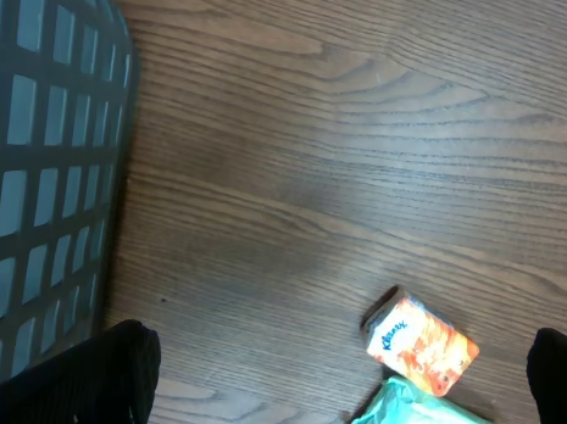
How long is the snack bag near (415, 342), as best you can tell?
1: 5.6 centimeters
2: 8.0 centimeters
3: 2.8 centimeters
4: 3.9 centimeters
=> 2
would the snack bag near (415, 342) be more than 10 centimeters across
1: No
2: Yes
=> 1
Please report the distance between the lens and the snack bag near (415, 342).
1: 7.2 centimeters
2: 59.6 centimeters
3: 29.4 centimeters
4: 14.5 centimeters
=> 3
